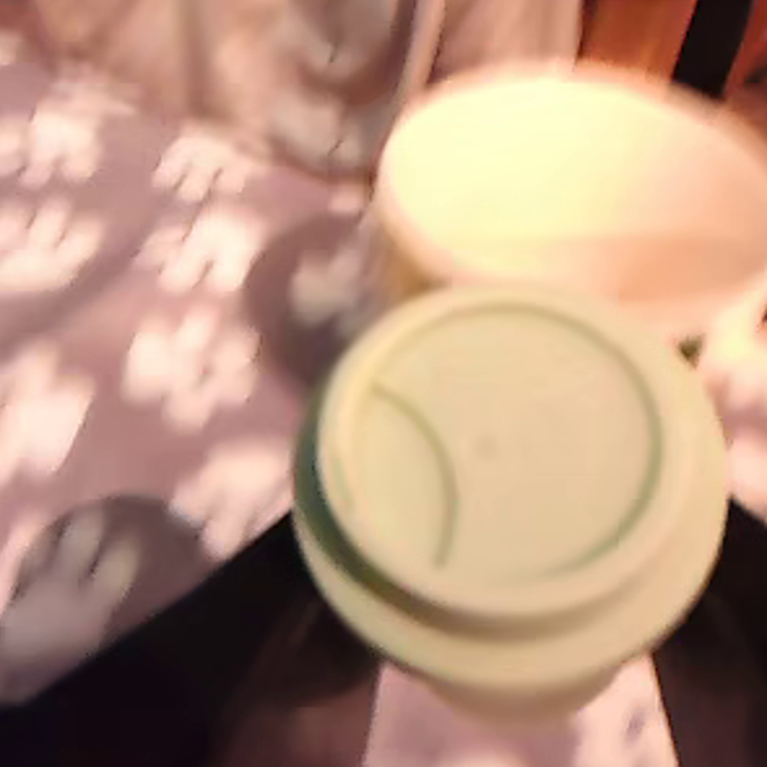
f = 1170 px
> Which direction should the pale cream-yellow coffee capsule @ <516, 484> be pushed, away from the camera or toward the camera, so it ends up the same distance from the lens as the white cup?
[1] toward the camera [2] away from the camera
[2]
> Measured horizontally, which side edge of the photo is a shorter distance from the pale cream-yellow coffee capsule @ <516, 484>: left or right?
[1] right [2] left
[1]
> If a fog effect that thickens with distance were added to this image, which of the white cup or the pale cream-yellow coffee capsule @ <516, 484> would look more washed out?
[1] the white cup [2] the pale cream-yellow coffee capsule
[1]
